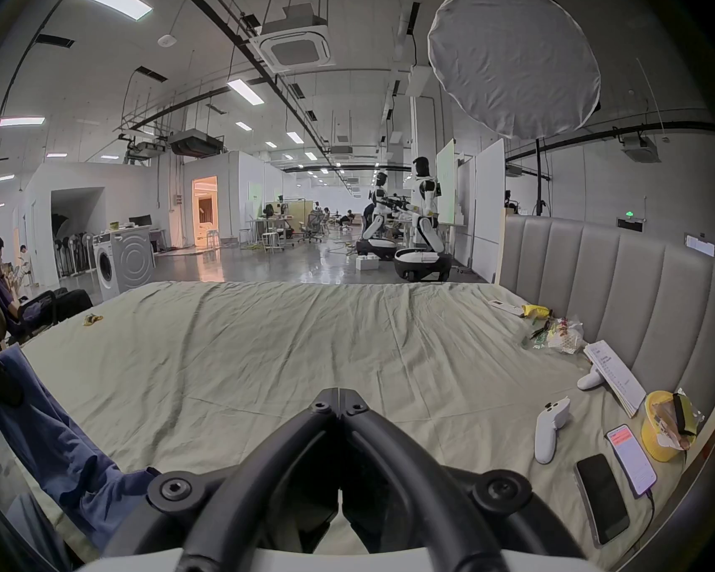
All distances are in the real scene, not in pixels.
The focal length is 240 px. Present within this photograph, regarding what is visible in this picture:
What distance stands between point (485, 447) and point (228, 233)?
7.439 meters

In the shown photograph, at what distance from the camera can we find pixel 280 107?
5.410 meters

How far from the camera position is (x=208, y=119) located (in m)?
5.020

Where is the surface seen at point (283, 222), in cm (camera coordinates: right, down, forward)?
(-193.8, -170.0, 595.5)

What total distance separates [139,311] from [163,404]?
61.7 cm

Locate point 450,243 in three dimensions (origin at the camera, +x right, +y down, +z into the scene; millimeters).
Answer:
(1737, -786, 4186)

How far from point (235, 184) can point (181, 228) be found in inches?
92.39

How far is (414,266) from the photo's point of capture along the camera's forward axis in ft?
9.081

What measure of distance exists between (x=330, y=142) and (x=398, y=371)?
334.63 inches

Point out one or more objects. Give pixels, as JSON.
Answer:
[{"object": "washing machine", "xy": [106, 271]}, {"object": "padded headboard", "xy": [617, 282]}, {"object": "white game controller", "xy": [549, 429]}, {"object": "yellow bowl", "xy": [661, 429]}]

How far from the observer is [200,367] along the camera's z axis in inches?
16.30

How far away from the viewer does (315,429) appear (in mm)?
75

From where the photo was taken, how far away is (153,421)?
24.8 centimetres

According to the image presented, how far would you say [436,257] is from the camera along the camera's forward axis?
9.046ft

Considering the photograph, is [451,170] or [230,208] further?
[230,208]

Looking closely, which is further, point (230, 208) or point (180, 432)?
point (230, 208)

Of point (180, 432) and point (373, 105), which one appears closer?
point (180, 432)

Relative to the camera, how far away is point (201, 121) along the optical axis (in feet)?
16.348
